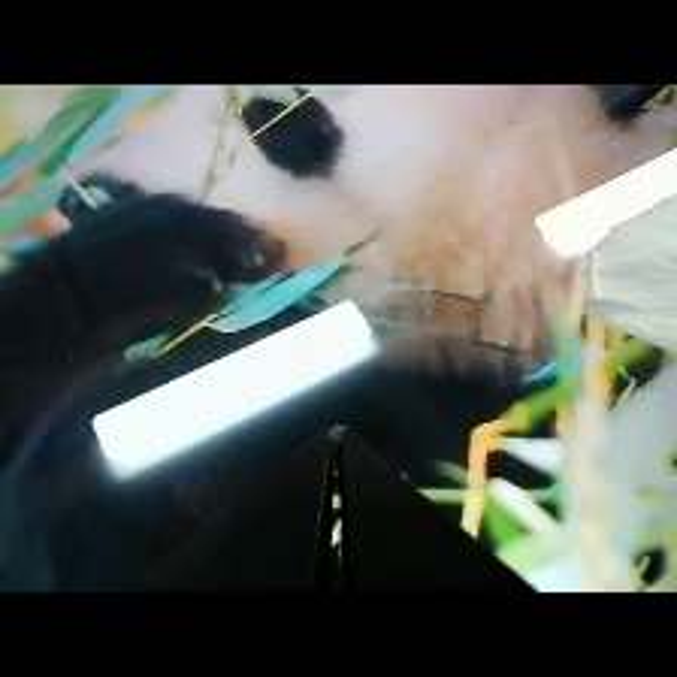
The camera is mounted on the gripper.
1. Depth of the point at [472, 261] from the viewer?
24.0 inches
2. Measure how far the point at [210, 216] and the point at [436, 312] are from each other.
7.9 inches
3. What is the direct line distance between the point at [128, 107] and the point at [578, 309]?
16.5 inches
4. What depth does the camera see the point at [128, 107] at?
24.8 inches
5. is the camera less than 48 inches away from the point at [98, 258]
yes
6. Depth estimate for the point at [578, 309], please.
23.6 inches
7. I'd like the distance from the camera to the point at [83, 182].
23.1 inches
